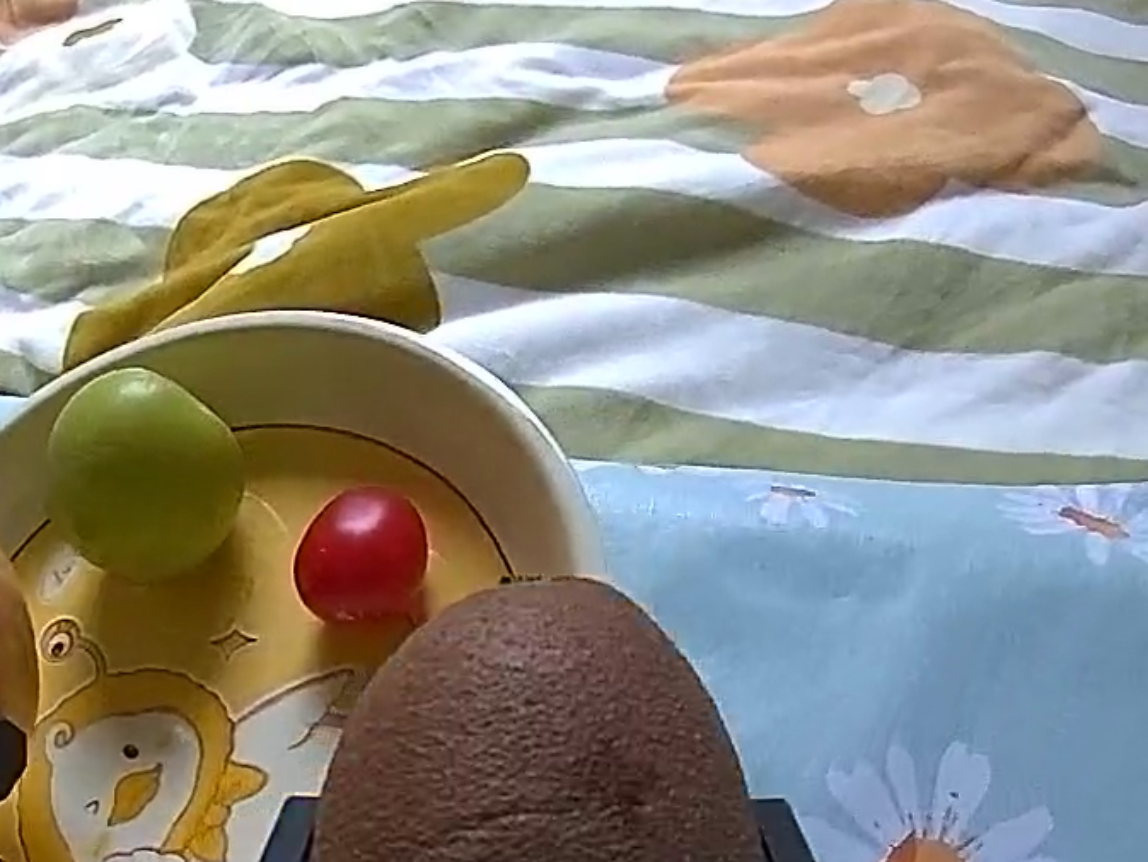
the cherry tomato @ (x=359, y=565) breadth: 0.031m
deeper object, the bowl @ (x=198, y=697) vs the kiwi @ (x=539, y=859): the bowl
